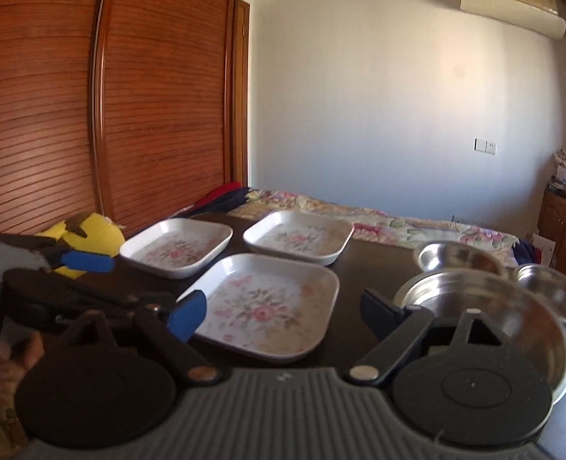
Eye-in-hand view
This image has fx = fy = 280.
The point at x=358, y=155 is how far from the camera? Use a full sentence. The estimated depth of the point at x=358, y=155 from the camera is 1.93 m.
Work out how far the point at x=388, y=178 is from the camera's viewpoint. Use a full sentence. The depth of the point at x=388, y=178 is 1.88 m.
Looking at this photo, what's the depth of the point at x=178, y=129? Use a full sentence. The camera is separated from the point at x=178, y=129 by 0.98 m.
